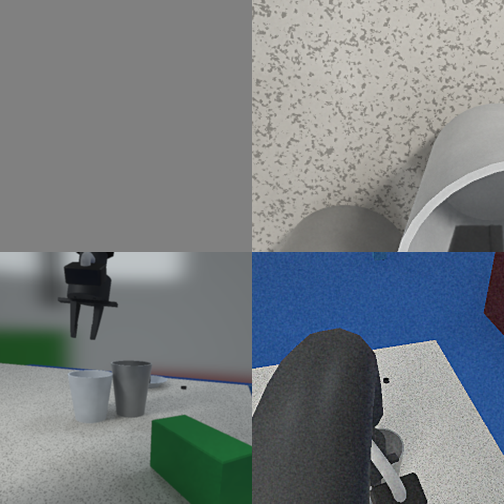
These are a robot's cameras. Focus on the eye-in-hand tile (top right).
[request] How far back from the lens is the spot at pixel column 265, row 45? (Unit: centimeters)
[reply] Along the camera's viewing axis, the spot at pixel column 265, row 45 is 25.4 centimeters out.
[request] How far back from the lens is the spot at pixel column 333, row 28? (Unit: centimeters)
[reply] Along the camera's viewing axis, the spot at pixel column 333, row 28 is 24.9 centimeters out.
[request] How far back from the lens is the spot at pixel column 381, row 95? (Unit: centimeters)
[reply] Along the camera's viewing axis, the spot at pixel column 381, row 95 is 25.8 centimeters out.
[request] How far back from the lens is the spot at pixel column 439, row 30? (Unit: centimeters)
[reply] Along the camera's viewing axis, the spot at pixel column 439, row 30 is 24.6 centimeters out.
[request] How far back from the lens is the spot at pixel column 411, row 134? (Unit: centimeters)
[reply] Along the camera's viewing axis, the spot at pixel column 411, row 134 is 26.3 centimeters out.
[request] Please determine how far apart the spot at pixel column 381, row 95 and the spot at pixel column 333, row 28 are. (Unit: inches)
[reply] Between the spot at pixel column 381, row 95 and the spot at pixel column 333, row 28, the distance is 1.4 inches.
